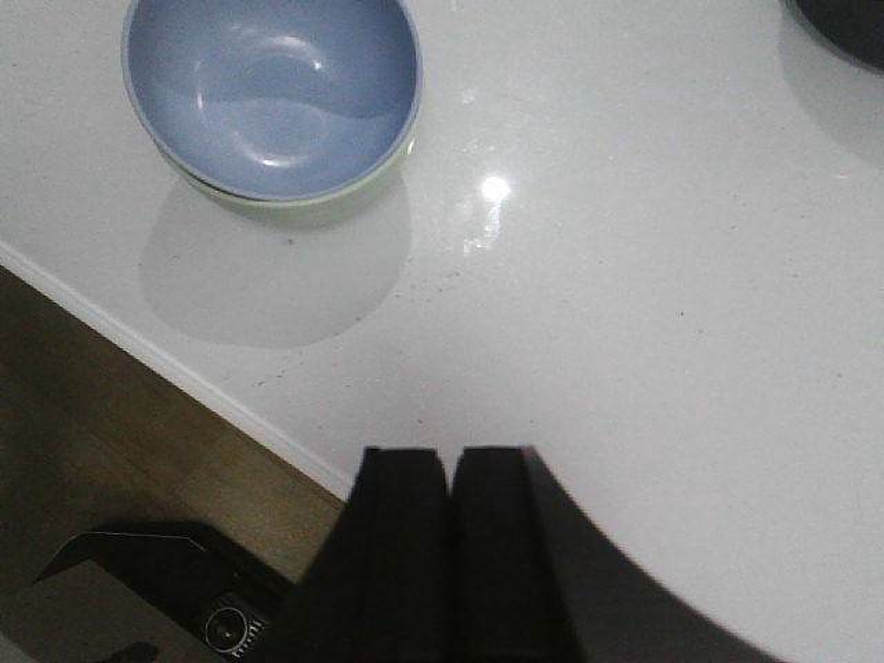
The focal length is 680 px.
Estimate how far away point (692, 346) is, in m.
0.349
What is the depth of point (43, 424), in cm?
97.9
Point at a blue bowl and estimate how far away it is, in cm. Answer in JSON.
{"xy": [274, 100], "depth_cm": 38.0}
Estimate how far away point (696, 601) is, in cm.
30.5
